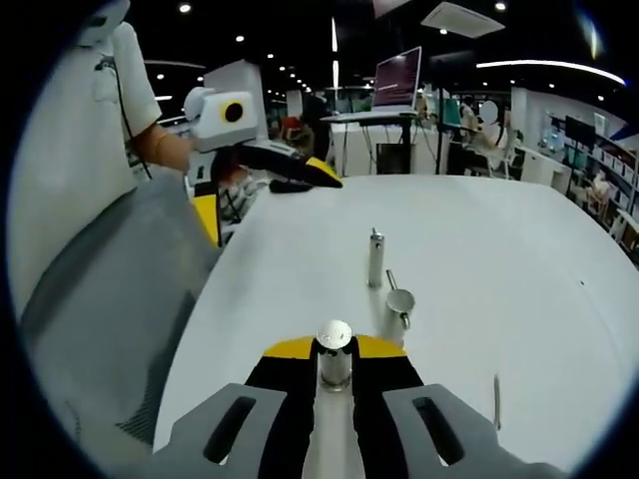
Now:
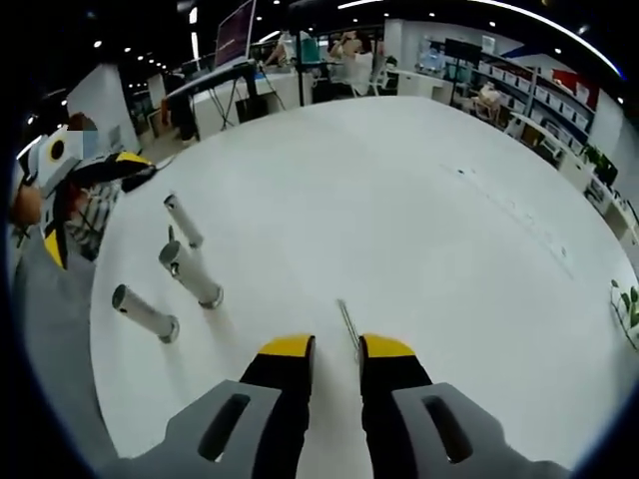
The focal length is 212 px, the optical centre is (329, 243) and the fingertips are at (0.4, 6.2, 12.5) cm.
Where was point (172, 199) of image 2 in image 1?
[377, 238]
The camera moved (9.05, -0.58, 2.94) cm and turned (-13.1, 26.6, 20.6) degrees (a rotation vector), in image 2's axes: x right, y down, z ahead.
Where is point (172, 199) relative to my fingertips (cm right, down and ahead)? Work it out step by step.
In image 1: (377, 238)
Lens distortion: too large to triangulate
Depth by eye ≈ 15.0 cm
Right of the camera ≈ -14.3 cm
Down from the camera ≈ -4.0 cm
From the fingertips = (right, down, depth) − fingertips = (-14.3, -4.0, 15.0) − (0.4, 6.2, 12.5) = (-14.7, -10.2, 2.5) cm
Between the fingers? no
